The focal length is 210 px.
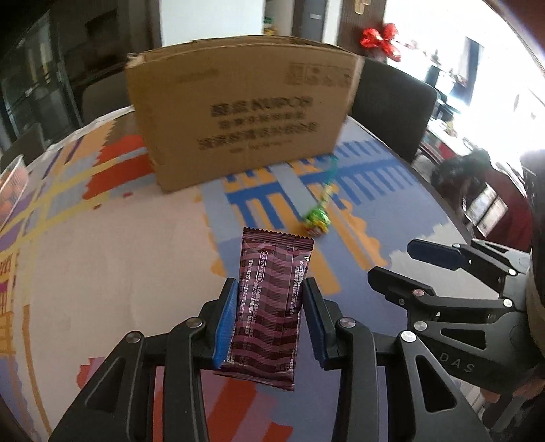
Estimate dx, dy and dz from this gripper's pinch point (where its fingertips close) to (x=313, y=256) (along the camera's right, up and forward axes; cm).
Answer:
(3.9, 1.2, 5.2)

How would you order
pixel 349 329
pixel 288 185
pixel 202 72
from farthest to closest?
pixel 288 185 > pixel 202 72 > pixel 349 329

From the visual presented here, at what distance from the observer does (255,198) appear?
219mm

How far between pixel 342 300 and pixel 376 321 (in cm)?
3.7

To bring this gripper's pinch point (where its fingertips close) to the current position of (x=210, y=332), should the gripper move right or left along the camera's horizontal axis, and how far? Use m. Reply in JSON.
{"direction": "left", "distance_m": 0.023}

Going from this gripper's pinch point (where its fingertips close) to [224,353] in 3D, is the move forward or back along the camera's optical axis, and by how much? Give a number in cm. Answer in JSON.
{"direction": "back", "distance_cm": 5.5}

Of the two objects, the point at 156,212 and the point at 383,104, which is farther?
the point at 383,104

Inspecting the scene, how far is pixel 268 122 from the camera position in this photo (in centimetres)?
19.2

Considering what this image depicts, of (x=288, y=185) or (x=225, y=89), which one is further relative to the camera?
(x=288, y=185)

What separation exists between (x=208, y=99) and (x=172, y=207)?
11.8 cm

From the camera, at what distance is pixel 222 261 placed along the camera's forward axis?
0.176 meters

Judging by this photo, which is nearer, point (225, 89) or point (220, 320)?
point (220, 320)

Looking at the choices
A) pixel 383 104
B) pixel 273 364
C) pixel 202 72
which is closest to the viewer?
pixel 273 364

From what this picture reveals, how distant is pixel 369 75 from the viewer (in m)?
0.525

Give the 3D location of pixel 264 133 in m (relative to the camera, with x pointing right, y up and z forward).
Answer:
(-0.006, 0.103, 0.202)

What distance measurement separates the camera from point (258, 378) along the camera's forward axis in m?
0.095

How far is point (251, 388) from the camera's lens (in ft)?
0.389

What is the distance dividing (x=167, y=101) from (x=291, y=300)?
0.175 m

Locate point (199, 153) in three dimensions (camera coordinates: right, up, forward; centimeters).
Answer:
(-7.0, 7.8, 19.1)

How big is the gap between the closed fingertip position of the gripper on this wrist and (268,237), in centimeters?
3.1

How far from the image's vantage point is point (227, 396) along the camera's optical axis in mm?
113

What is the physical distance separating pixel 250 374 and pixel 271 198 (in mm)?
168

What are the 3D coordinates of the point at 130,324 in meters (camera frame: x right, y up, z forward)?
(-0.118, -0.079, 0.135)

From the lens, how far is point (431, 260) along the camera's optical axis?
0.140 meters

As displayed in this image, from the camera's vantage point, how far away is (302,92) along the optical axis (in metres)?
0.173

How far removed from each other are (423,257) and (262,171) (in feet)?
0.650

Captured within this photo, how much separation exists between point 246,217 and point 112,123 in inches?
18.59
